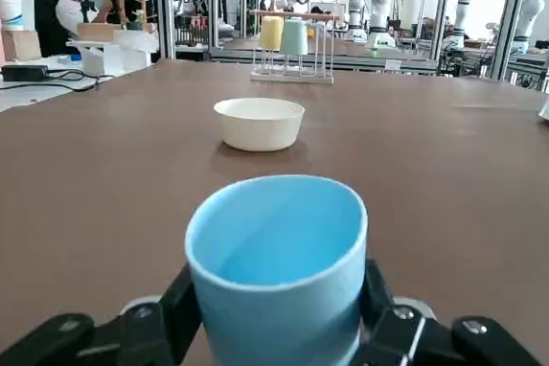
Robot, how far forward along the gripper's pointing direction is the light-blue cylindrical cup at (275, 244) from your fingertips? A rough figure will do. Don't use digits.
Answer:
Two centimetres
